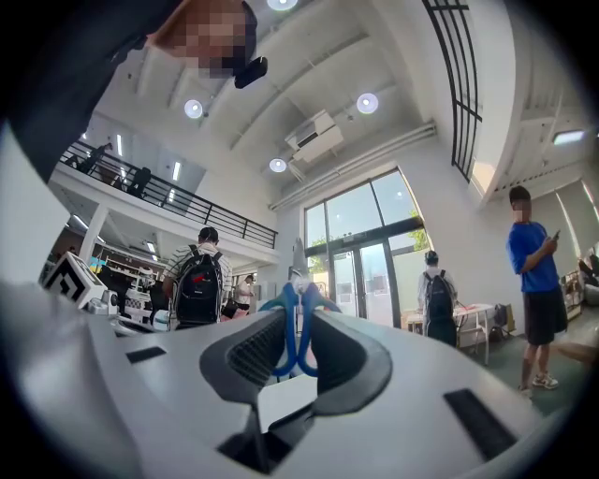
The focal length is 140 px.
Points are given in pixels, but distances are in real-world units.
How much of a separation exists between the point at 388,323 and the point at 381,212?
2822 mm

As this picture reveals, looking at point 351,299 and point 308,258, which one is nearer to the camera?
point 351,299

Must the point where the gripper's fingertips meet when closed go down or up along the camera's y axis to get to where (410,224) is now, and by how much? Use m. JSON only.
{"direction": "up", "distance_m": 0.442}

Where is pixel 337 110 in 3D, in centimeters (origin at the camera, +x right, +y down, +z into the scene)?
(111.7, -406.7, 341.5)

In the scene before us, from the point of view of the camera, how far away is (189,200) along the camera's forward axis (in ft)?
10.85

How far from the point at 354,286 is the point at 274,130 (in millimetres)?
5457

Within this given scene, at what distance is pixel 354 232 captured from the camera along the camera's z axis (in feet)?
12.93

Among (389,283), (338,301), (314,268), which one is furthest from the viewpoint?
(314,268)

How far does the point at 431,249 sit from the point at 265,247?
464.6 cm

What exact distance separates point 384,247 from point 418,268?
0.98 meters

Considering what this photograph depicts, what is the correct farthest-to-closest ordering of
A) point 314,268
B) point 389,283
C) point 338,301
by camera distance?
point 314,268 → point 338,301 → point 389,283

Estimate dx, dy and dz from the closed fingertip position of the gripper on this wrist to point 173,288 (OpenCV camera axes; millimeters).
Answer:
(-877, 277, 645)

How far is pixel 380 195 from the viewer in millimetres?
3745

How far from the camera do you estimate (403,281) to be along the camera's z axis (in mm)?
2743

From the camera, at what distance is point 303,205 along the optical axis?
5.36m

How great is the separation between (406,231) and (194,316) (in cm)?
401.2

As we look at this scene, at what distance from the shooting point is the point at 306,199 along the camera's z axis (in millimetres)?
5253

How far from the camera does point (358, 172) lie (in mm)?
4066

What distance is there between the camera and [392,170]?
3641 millimetres

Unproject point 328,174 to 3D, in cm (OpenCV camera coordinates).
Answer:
(90.7, -220.5, 438.0)

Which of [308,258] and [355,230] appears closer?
[355,230]

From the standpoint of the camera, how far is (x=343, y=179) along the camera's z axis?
436.1cm

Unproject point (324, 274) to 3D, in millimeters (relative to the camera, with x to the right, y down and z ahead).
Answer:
(678, 1006, 4117)

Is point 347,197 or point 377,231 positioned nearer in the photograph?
point 377,231

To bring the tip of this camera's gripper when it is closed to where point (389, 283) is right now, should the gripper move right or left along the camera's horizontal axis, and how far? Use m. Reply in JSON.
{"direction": "right", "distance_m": 2.079}

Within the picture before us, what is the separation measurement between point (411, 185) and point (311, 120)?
124.42 inches

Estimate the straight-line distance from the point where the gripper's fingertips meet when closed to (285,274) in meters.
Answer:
4.70
